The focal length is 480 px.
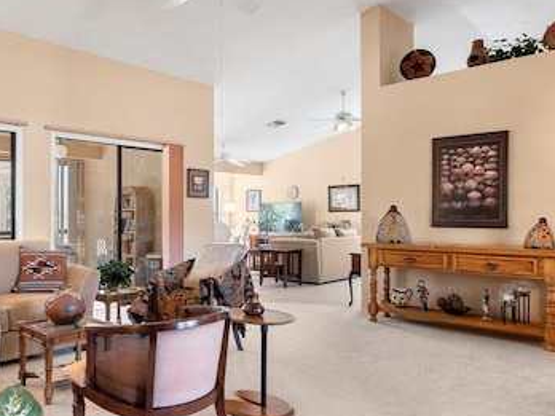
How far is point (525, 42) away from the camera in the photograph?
16.7ft

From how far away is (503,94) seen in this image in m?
5.01

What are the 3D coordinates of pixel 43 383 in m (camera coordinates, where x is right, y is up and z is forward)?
(-1.62, -1.22, 3.05)

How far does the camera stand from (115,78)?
5508 millimetres

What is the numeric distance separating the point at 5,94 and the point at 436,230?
15.3ft

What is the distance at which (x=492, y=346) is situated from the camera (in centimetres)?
449

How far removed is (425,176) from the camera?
5.45 metres

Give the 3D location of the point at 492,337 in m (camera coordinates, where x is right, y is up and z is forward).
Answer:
(1.96, -1.22, 4.83)

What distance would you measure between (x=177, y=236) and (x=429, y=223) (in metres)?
3.08

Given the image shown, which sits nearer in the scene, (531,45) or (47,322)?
(47,322)

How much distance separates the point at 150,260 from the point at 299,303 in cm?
206

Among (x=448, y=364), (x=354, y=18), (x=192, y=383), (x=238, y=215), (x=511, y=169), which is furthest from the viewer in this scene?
(x=238, y=215)

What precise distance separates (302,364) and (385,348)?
93 centimetres

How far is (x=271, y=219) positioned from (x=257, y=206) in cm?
82

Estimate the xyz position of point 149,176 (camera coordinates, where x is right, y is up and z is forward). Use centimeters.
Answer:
(-175, 43, 625)

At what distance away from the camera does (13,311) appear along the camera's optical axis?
3406mm

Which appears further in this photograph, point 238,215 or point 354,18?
point 238,215

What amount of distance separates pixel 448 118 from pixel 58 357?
4.45 metres

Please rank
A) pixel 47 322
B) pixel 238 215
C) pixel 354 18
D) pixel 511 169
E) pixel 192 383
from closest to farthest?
1. pixel 192 383
2. pixel 47 322
3. pixel 511 169
4. pixel 354 18
5. pixel 238 215

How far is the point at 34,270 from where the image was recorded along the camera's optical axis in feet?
13.0

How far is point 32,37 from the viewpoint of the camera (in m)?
4.63

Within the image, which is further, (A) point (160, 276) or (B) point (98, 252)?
(B) point (98, 252)

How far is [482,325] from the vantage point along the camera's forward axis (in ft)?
15.5
